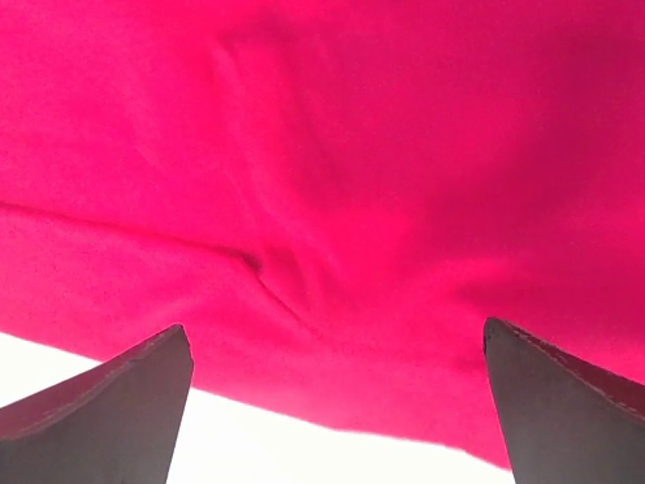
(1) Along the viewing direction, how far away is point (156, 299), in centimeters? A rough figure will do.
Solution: 25 centimeters.
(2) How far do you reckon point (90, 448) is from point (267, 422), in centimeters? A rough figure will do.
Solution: 18 centimeters.
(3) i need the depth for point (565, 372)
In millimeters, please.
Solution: 97 millimeters.
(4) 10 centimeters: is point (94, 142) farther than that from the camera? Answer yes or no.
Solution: Yes.
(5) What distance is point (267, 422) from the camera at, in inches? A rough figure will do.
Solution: 10 inches.
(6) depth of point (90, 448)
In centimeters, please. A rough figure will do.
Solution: 9 centimeters.
